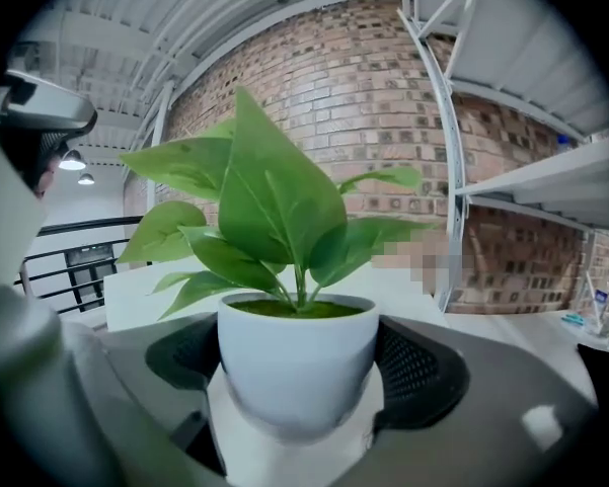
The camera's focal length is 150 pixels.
[INFO] viewer distance to the spot at pixel column 313, row 153 (mm): 551
[INFO] the spot at pixel column 360, row 206 distance from viewpoint (mm): 514
[INFO] the spot at pixel column 419, row 217 distance from viewpoint (mm): 438
[INFO] the spot at pixel column 207, row 124 depth (mm): 802
[INFO] nearer to lens (the spot at pixel column 350, row 156 / the spot at pixel column 411, row 164): spot at pixel column 411, row 164
[INFO] depth to the spot at pixel column 364, row 195 (mm): 504
